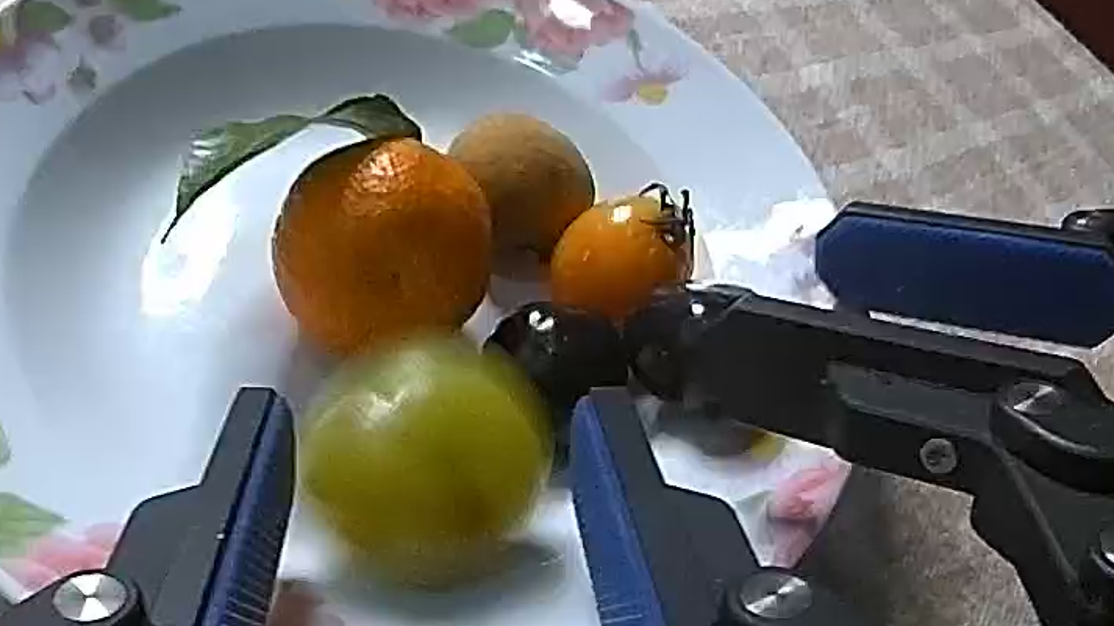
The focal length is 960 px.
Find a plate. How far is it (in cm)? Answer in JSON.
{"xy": [47, 353], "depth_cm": 14.5}
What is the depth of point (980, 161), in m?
0.256
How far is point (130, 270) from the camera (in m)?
0.170
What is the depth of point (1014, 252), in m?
0.130
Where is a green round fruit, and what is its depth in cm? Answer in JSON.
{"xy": [430, 451], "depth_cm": 12.2}
